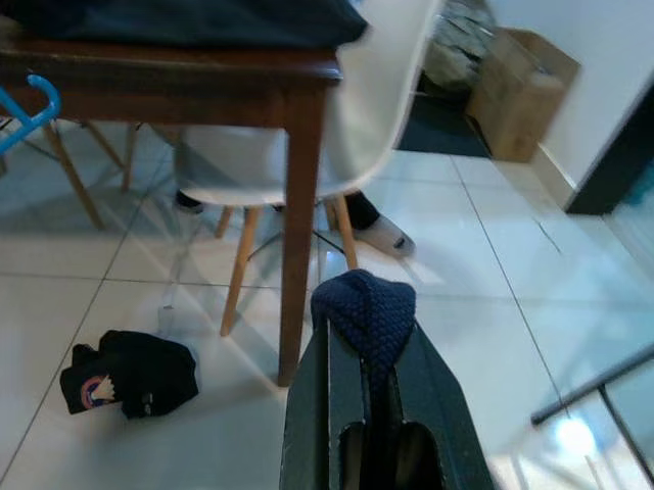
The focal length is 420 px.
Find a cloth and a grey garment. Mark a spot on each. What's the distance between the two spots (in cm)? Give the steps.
Cloth: pixel (139, 370), depth ~ 88.5 cm
Grey garment: pixel (174, 22), depth ~ 45.2 cm
Difference in the image plane ~ 55.8 cm
Depth difference = 88.5 - 45.2 = 43.3 cm
Total distance = sqrt(difference in the image plane**2 + depth difference**2) = sqrt(55.8**2 + 43.3**2) = 70.6 cm
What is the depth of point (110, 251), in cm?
114.5
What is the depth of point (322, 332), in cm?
8.6
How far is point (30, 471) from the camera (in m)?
0.783
